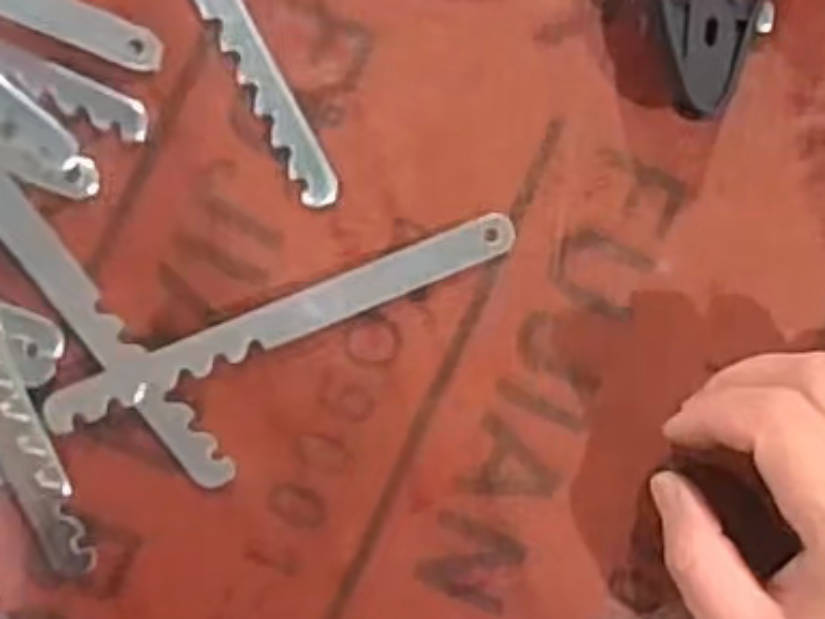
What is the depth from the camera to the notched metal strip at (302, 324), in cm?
37.6
